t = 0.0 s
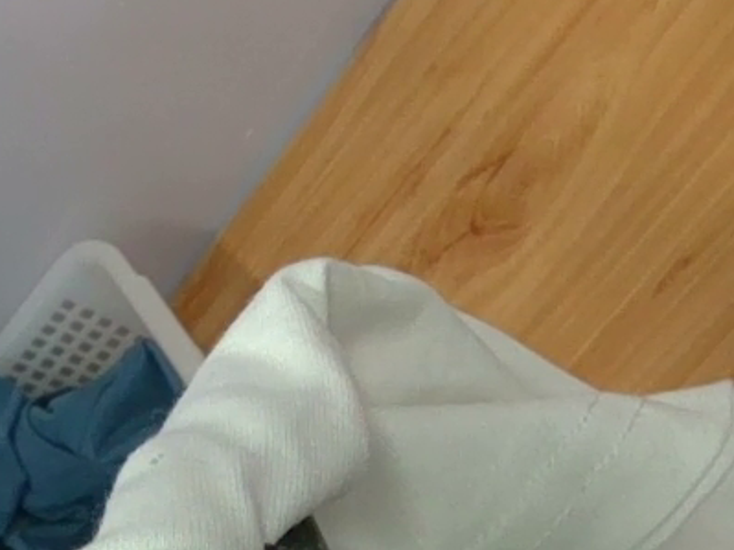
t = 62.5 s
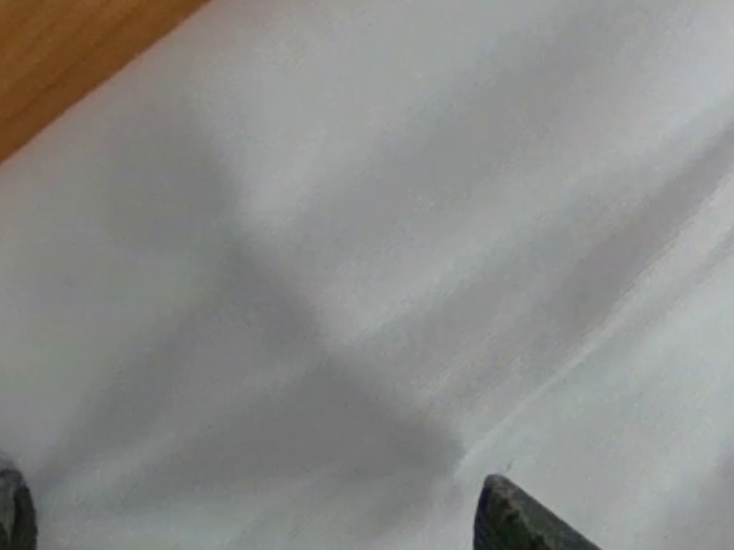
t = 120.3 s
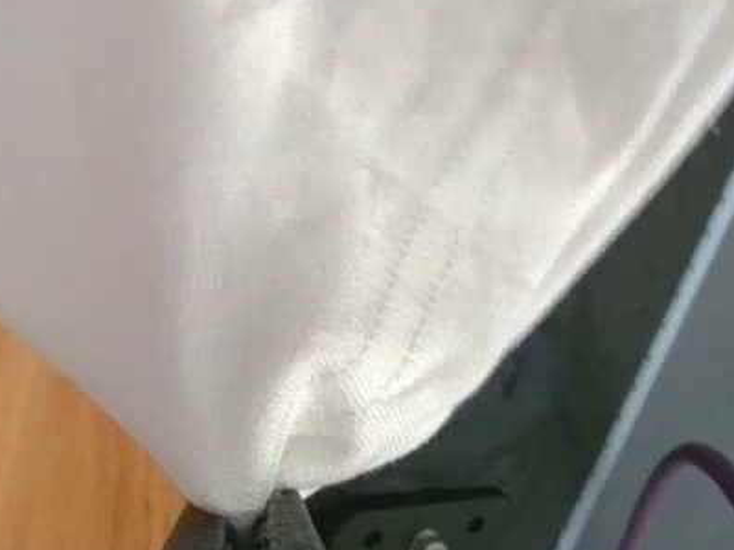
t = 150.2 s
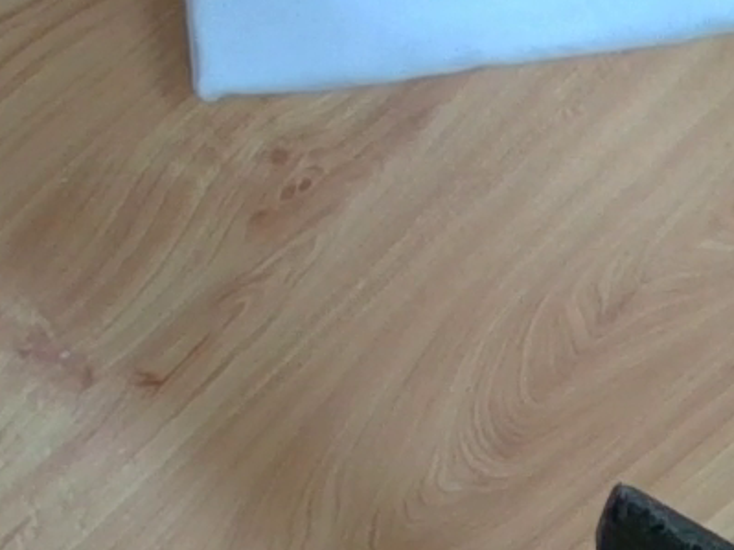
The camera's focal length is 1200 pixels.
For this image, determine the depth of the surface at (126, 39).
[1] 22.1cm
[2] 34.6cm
[2] 34.6cm
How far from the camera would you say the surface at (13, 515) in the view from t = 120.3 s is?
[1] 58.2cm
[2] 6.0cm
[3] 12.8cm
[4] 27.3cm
[4] 27.3cm
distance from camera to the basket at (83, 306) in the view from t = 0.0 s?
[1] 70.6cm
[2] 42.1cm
[1] 70.6cm
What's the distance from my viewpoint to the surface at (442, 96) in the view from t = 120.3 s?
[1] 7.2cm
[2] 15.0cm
[2] 15.0cm
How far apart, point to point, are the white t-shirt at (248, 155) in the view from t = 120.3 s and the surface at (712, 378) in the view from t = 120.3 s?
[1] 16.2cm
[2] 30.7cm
[2] 30.7cm
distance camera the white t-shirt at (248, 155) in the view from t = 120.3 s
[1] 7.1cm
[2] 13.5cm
[2] 13.5cm
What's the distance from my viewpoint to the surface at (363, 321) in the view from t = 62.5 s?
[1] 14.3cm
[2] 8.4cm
[1] 14.3cm
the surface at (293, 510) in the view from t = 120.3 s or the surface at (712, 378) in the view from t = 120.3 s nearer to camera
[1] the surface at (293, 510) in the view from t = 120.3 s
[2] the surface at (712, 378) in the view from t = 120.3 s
[1] the surface at (293, 510) in the view from t = 120.3 s
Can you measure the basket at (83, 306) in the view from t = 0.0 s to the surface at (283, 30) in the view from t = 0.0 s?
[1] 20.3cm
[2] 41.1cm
[1] 20.3cm
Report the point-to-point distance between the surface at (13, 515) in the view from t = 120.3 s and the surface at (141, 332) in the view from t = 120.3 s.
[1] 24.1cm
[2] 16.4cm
[2] 16.4cm
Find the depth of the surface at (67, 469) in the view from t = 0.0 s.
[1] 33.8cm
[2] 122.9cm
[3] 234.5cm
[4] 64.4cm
[4] 64.4cm
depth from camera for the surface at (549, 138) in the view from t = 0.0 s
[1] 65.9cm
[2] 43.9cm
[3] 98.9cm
[1] 65.9cm
